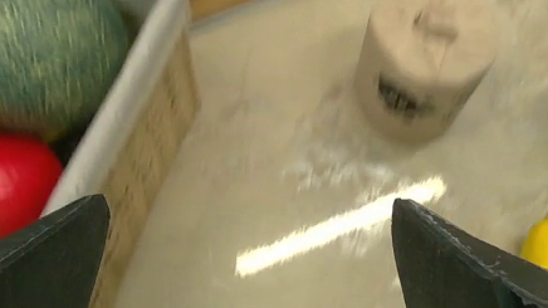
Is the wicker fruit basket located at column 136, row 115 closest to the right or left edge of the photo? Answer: left
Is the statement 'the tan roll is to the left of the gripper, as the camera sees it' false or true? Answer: false
